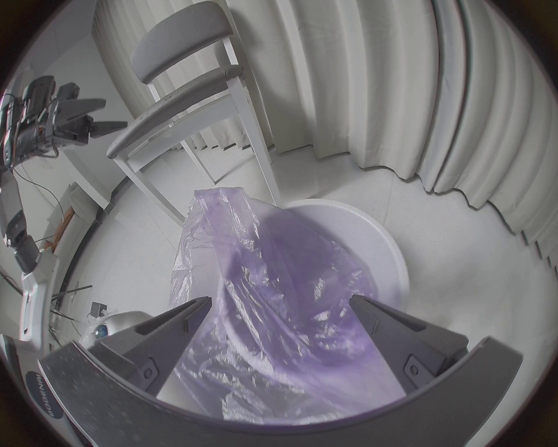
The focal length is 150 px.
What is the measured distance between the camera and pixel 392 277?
14.4 cm

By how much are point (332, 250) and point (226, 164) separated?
0.883m

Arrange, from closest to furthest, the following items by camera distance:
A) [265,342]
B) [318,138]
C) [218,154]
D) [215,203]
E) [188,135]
[265,342], [215,203], [188,135], [318,138], [218,154]

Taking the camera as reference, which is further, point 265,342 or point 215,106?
point 215,106

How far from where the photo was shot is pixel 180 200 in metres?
0.796

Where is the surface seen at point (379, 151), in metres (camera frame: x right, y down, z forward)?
(0.392, -0.277, 0.479)

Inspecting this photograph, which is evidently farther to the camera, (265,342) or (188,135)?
(188,135)

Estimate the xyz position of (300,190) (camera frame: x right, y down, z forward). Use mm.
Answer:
(86, -133, 587)

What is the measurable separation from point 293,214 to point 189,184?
0.912 metres

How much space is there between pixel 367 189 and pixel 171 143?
2.026ft

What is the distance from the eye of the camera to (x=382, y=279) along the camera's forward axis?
0.166m

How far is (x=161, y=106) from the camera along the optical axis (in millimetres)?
189

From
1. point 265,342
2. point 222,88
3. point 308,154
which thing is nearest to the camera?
point 265,342

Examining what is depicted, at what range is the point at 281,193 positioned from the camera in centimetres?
60.5

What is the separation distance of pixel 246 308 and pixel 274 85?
74.7 centimetres

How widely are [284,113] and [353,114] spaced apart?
30.7 cm

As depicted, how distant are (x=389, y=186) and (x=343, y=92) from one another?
39.5 centimetres

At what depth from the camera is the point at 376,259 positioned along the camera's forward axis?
181 mm

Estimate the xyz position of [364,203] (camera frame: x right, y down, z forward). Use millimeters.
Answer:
(297, -70, 474)

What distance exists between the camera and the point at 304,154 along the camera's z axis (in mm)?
725

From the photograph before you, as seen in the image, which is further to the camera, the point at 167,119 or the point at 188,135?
the point at 188,135

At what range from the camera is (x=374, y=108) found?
0.356m

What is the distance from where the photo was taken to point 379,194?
0.476 m
